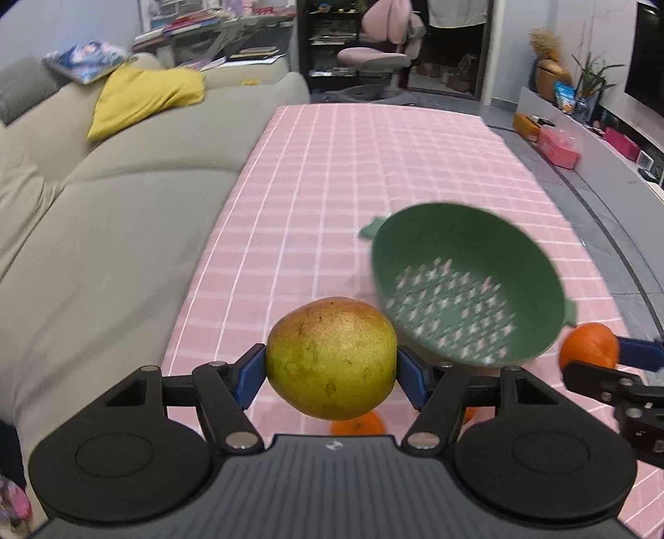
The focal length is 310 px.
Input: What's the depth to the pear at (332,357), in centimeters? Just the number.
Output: 11.7
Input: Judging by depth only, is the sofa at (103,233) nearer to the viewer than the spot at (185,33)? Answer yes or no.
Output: yes
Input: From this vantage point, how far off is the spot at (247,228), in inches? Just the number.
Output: 17.5
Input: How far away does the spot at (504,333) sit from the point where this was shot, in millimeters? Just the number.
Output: 272
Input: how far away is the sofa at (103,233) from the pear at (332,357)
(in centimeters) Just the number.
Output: 55.2
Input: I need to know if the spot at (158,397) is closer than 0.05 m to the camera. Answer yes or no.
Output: no
